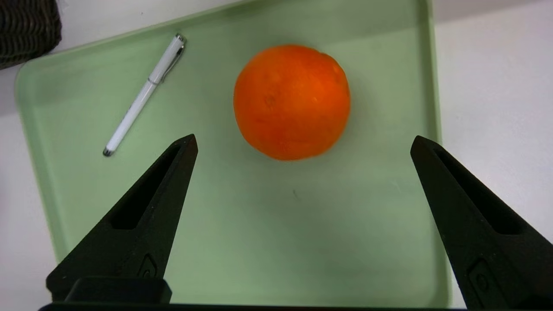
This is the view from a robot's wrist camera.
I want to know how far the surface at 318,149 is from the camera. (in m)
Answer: 0.169 m
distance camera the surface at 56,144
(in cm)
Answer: 29.4 cm
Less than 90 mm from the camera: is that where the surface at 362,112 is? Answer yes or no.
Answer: no
